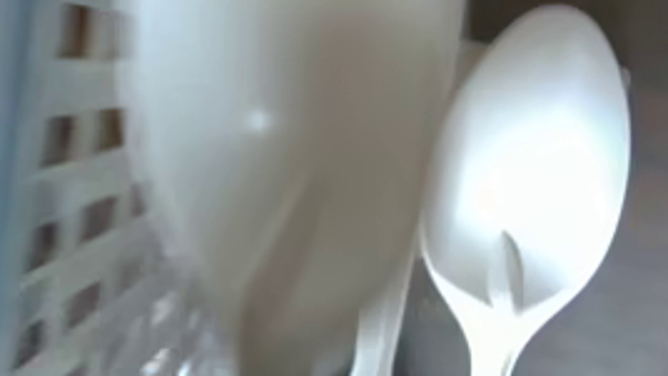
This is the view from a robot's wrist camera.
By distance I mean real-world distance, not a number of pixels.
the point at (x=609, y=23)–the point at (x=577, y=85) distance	2 cm
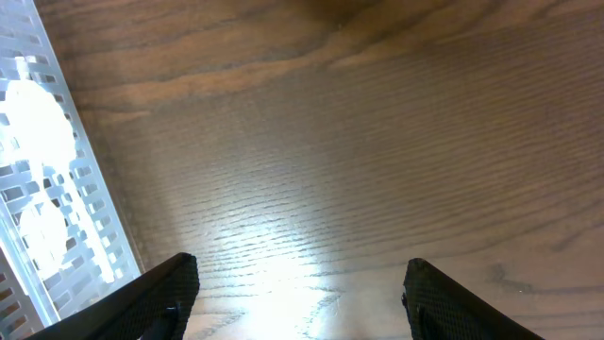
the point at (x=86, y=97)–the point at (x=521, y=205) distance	35 cm
